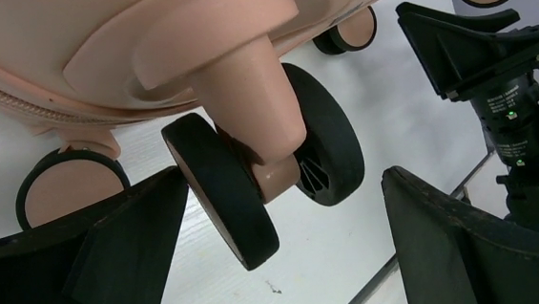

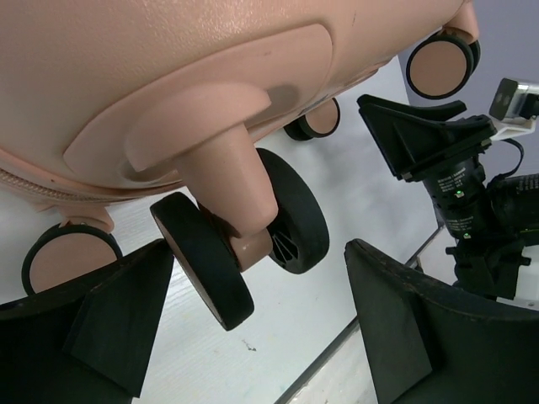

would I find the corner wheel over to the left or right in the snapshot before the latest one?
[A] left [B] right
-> A
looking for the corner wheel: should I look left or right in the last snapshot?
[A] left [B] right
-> A
